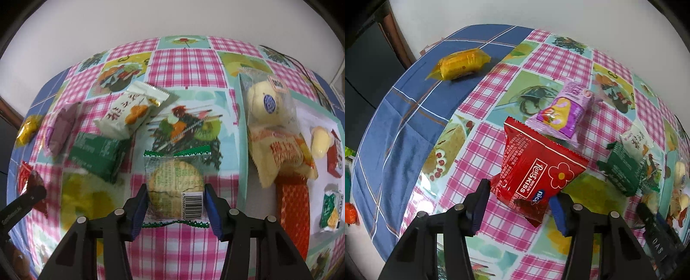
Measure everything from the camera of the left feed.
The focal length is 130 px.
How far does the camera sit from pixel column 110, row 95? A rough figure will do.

19 cm.

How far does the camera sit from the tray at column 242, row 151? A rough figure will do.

12 cm.

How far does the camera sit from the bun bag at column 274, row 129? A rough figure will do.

10 cm.

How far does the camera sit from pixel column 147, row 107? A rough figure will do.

15 cm.

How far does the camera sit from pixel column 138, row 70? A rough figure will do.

20 cm.

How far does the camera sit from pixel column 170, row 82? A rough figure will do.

18 cm.

